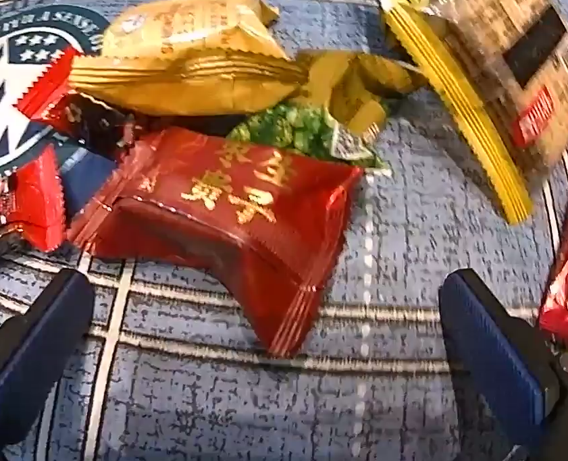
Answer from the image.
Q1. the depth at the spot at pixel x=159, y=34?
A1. 10.1 centimeters.

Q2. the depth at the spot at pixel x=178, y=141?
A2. 10.6 centimeters.

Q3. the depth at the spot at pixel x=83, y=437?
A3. 9.6 centimeters.

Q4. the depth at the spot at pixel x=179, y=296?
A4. 11.4 centimeters.

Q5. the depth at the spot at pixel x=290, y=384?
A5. 10.6 centimeters.

